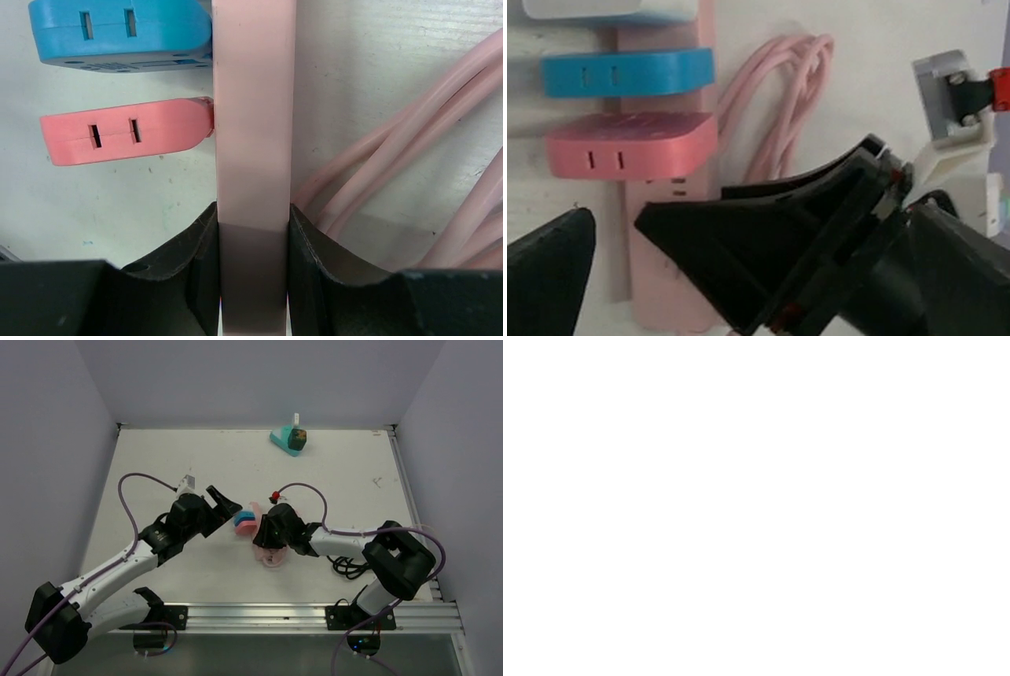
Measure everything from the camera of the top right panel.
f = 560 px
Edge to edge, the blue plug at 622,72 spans 1.7 cm.
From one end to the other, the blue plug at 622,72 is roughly 7.1 cm.
